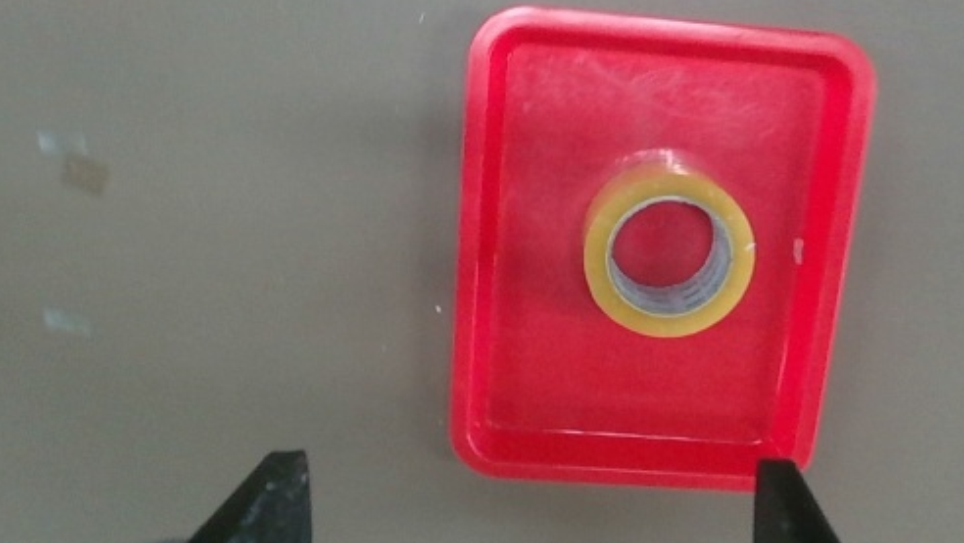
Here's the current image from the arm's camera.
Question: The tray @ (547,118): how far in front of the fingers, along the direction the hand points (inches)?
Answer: 14.5 inches

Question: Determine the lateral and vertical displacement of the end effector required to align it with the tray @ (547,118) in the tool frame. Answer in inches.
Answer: left by 0.6 inches; up by 2.9 inches

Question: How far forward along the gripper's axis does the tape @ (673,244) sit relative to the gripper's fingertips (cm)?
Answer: 38.2 centimetres

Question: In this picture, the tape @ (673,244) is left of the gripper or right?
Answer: right

